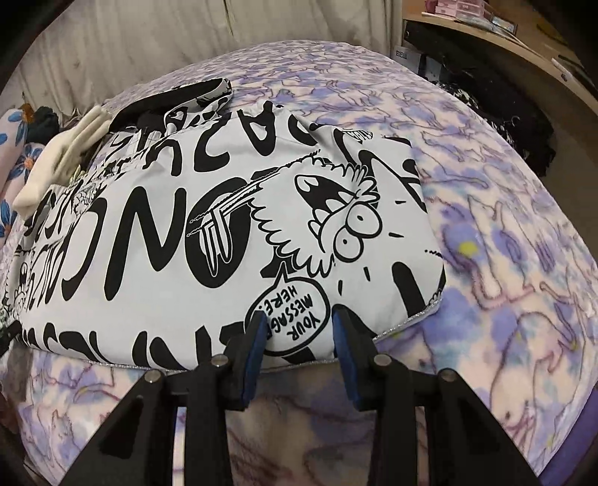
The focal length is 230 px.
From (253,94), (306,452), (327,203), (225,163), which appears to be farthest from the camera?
(253,94)

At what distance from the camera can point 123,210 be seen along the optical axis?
5.83 inches

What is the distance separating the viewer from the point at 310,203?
16.1 cm

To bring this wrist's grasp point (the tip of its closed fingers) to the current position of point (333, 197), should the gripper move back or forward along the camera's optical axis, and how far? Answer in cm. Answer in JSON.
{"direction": "forward", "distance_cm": 3.2}

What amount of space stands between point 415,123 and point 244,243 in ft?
0.986

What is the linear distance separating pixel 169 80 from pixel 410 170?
89.4cm

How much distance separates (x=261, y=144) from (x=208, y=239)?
4.39 inches

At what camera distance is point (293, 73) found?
40.2 centimetres

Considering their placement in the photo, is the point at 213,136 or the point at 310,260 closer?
the point at 310,260

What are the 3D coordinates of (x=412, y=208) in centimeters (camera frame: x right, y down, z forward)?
(7.4, -3.2, 13.6)

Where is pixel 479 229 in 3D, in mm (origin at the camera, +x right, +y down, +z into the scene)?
(155, -24, 153)

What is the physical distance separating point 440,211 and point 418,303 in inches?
3.97

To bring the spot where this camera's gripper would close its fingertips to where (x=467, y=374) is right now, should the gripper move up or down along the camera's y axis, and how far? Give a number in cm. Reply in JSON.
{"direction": "down", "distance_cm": 3.0}

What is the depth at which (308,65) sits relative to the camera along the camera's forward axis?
1.433 ft

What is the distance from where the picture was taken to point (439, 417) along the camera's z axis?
50 mm

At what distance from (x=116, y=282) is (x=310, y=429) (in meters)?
0.160

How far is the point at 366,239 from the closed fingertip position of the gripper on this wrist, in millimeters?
61

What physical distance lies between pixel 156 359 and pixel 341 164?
19.8cm

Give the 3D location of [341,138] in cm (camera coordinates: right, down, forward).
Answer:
(3.6, -10.4, 17.8)

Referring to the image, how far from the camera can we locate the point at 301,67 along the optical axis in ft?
1.412

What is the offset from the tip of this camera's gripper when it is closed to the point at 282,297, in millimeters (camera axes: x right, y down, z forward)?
(-11, -14, -5)

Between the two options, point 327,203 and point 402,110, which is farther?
point 402,110

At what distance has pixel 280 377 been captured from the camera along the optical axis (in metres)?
0.115

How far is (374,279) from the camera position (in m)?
0.120

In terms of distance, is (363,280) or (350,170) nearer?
(363,280)

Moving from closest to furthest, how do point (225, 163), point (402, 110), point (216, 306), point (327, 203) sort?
1. point (216, 306)
2. point (327, 203)
3. point (225, 163)
4. point (402, 110)

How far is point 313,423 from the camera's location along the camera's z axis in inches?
3.84
